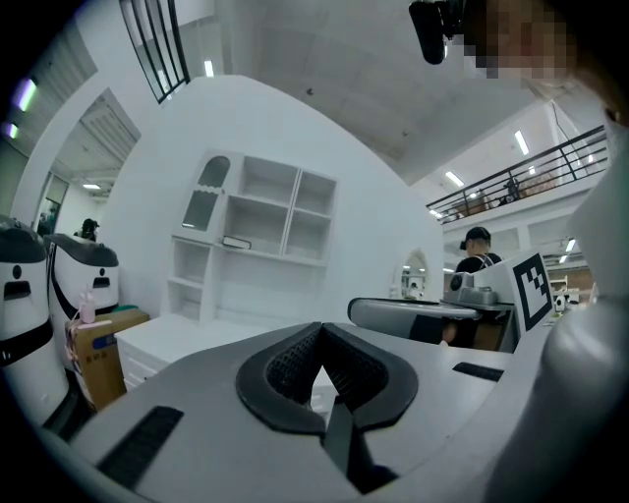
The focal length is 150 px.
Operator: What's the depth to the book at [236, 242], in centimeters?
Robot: Depth: 78.4 centimeters.
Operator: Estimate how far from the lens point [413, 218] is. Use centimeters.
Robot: 152.3 centimeters from the camera.
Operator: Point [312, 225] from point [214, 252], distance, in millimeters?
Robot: Around 707 millimeters.
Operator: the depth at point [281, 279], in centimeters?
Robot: Approximately 107.0 centimeters.
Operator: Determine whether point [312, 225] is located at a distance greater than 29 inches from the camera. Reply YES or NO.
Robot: YES
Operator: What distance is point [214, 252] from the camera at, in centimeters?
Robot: Estimated at 78.6 centimeters.
